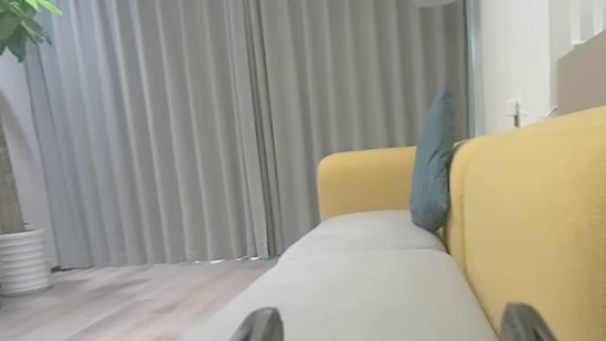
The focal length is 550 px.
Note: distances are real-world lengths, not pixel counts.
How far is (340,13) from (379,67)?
16.72 inches

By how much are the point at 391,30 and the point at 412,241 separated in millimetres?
2317

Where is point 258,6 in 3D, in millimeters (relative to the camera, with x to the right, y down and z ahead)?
(-268, -1056, 3934)

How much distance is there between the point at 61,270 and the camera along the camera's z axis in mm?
4182

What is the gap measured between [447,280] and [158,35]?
3350 mm

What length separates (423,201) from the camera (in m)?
1.86

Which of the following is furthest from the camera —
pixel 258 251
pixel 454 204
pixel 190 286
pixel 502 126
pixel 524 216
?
pixel 258 251

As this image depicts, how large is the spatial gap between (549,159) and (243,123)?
3.37 meters

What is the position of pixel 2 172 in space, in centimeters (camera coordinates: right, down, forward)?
(-171.8, 3.5, 345.8)

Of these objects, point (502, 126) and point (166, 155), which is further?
point (166, 155)

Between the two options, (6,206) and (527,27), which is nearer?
(527,27)

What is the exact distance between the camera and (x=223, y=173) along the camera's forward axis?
396.4 cm

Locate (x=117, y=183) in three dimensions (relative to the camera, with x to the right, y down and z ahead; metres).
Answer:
(-1.288, 0.115, 4.107)

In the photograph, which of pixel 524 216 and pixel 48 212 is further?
pixel 48 212

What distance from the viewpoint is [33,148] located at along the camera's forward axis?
13.391 feet

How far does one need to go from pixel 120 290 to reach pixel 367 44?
86.25 inches

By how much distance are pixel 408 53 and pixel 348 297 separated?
297.8 cm

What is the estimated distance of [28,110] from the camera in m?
4.09

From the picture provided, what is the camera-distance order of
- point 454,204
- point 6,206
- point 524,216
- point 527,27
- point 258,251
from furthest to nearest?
point 258,251 → point 6,206 → point 527,27 → point 454,204 → point 524,216

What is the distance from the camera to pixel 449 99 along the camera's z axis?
75.56 inches

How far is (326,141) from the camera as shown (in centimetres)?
385.8

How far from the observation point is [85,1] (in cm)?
414.2

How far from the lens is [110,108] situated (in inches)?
161.98
